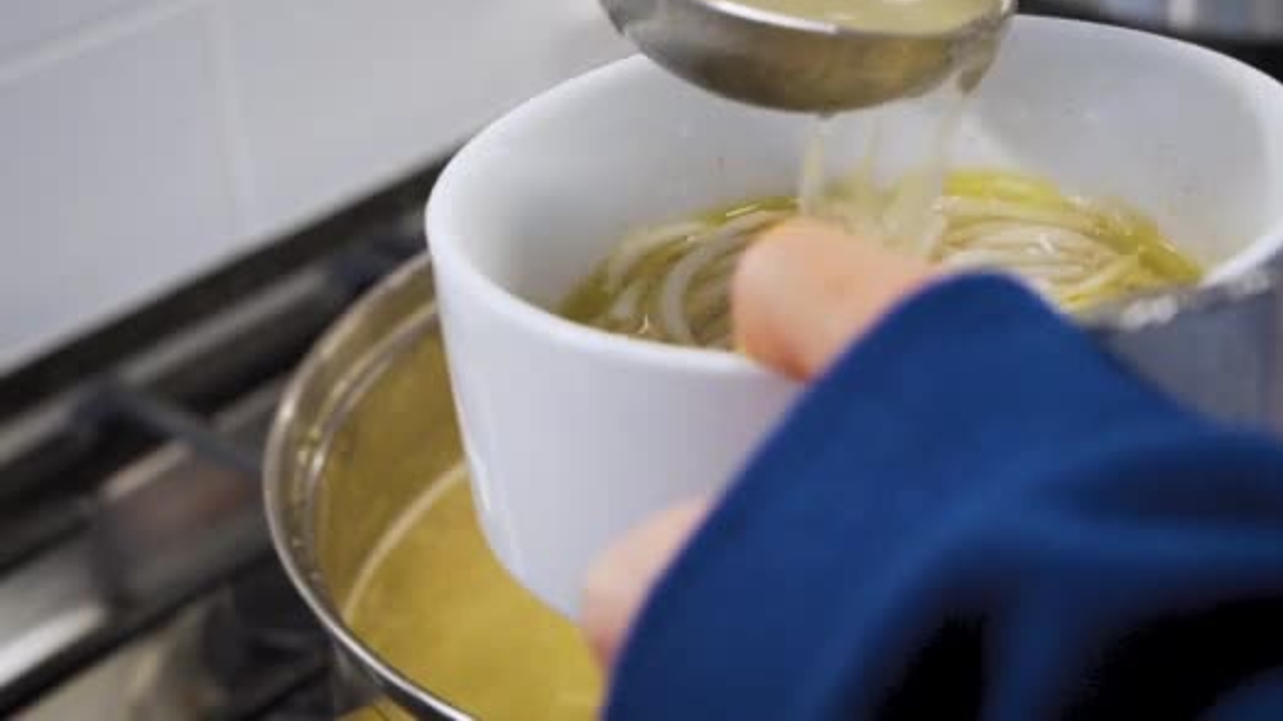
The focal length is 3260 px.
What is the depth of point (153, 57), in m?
0.79
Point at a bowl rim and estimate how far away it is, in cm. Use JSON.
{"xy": [727, 361], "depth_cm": 49.3}
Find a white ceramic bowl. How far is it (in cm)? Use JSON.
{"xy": [715, 150], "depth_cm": 58.7}
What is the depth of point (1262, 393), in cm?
50.3
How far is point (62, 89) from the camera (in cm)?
76.9
